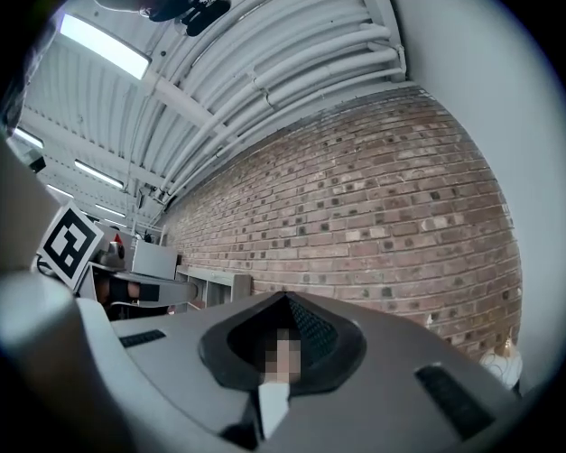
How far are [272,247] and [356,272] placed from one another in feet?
1.453

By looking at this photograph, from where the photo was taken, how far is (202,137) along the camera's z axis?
1091 millimetres

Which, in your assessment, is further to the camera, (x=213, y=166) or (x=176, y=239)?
(x=176, y=239)

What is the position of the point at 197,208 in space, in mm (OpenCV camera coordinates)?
(-1084, -223, 1565)

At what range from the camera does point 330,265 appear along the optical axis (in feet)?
1.831

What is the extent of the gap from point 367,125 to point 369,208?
559 mm

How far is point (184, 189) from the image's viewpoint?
213.7 centimetres

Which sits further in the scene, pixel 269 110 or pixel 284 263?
pixel 269 110

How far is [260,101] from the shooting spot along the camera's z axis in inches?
32.98

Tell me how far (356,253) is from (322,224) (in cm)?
20.2

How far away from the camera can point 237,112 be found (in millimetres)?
1135

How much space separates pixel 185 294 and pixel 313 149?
0.941 meters

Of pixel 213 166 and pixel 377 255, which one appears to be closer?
pixel 377 255

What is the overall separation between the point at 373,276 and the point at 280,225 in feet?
1.710

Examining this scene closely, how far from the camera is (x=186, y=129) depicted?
133.1 centimetres

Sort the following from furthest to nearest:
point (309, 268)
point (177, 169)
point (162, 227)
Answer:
point (162, 227), point (177, 169), point (309, 268)

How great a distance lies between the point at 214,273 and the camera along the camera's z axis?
0.802m

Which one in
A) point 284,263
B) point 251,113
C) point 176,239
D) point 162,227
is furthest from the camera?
point 162,227

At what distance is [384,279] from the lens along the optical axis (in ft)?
1.410

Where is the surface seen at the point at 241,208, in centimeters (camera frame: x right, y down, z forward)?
(-31.9, -14.2, 102.2)

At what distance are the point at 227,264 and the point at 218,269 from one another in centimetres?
12.0

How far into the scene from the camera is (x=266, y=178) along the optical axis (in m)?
0.960

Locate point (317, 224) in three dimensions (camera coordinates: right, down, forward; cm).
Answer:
(16.6, -1.1, 64.8)
